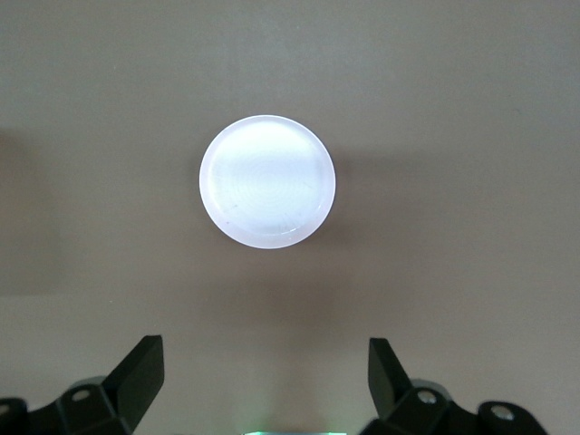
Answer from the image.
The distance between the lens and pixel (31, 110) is 0.467 m.
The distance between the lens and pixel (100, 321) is 0.568 m.
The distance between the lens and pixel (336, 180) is 0.491 m.
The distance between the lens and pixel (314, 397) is 0.609 m.
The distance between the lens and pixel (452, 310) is 0.551 m.
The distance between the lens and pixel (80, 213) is 0.511 m.
